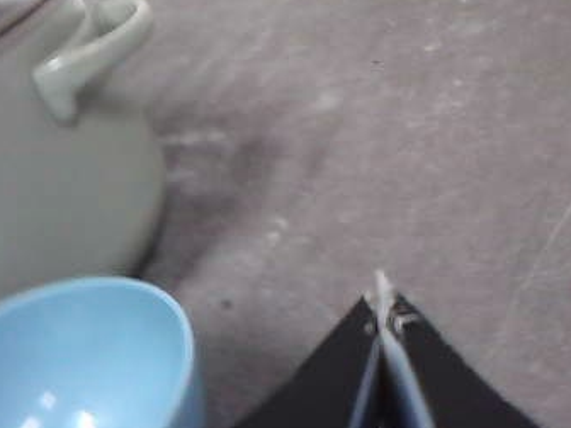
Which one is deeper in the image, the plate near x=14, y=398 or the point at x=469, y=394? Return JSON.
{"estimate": "plate near x=14, y=398"}
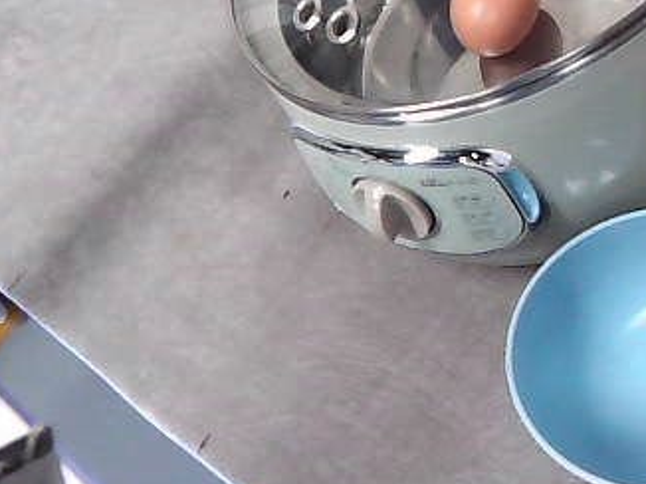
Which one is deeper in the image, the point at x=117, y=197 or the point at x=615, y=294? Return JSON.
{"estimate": "point at x=117, y=197"}
